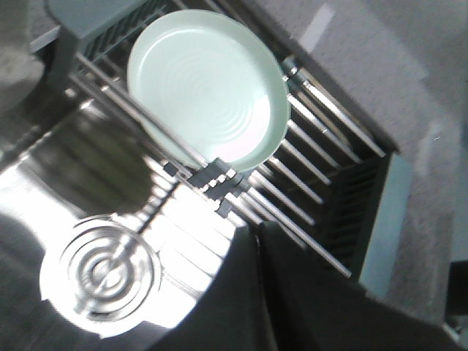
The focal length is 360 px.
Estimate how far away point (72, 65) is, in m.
0.320
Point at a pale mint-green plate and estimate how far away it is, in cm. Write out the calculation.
Position in the image: (206, 87)
Edge pixels: (149, 25), (278, 145)
Apparent span = √((278 - 149)² + (145 - 25)²) = 176 px
True span ≈ 18.4 cm
Depth = focal length × true span / apparent span = 360 × 18.4 / 176 = 37.6 cm
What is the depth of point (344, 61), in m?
0.464
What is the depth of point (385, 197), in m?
0.401
